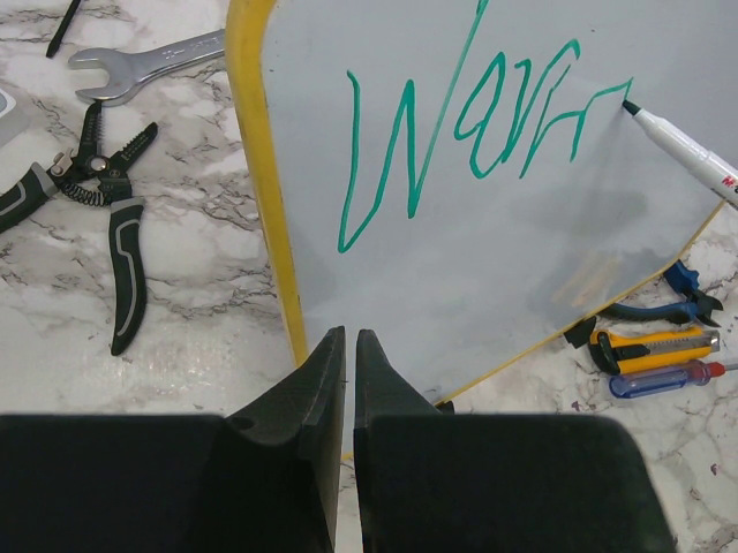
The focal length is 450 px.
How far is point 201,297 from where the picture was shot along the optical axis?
308mm

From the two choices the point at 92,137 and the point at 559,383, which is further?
the point at 559,383

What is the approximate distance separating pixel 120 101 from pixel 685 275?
501 millimetres

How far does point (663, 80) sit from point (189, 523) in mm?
216

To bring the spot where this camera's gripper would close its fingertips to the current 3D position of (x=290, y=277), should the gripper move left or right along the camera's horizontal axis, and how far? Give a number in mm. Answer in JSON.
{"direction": "left", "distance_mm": 19}

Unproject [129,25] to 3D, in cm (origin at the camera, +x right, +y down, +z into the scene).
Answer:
(-18.6, -19.6, 34.2)

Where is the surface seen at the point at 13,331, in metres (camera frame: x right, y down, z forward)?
(-0.219, 0.030, 0.272)

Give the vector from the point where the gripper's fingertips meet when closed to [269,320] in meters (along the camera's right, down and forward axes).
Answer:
(-0.066, 0.008, 0.168)

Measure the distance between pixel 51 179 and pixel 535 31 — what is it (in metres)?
0.306

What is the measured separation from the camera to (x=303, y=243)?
5.28 inches

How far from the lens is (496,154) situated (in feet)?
0.511

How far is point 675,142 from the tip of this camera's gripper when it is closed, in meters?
0.141

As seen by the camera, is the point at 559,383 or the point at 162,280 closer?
the point at 162,280

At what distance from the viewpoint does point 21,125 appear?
29.8cm

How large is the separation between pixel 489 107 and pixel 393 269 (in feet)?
0.204

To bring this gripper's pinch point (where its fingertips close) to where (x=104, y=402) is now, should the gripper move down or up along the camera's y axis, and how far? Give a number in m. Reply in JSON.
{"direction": "down", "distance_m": 0.056}

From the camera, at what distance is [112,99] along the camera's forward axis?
1.051ft

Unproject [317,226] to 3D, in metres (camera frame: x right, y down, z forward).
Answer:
(-0.016, -0.016, 0.132)

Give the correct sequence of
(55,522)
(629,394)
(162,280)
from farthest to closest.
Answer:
1. (629,394)
2. (162,280)
3. (55,522)

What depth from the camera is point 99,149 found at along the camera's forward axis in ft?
1.020

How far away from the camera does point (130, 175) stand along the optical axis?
31.5cm

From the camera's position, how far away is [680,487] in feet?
1.261

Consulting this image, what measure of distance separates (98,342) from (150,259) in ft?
0.203

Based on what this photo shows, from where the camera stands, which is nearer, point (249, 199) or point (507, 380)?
point (249, 199)

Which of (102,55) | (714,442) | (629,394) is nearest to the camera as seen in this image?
(102,55)

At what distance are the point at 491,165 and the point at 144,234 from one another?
24.8 cm

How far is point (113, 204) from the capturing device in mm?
299
